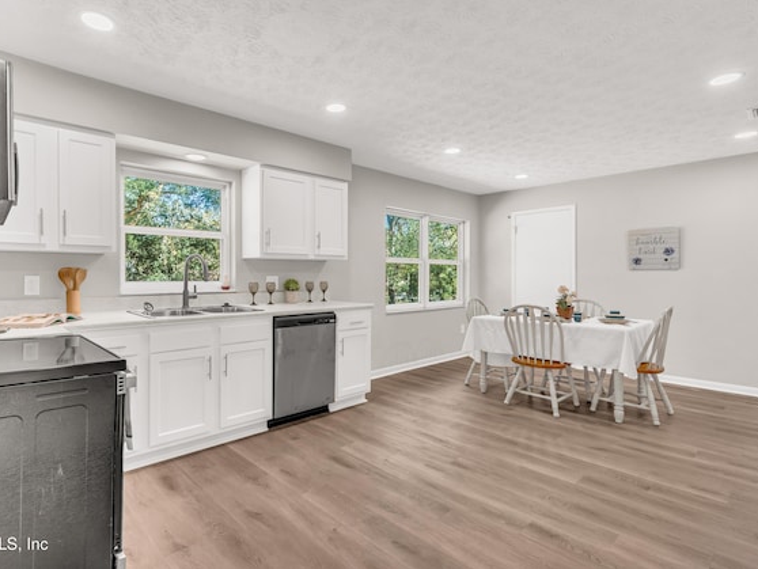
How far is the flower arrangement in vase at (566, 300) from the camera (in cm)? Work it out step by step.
Endpoints: (566, 286), (563, 319)
Actual span ≈ 30.5 cm
Apparent span = √((566 - 563)² + (319 - 286)²) = 33 px
Focal length ≈ 430 px
Depth = focal length × actual span / apparent span = 430 × 30.5 / 33 = 397.4 cm
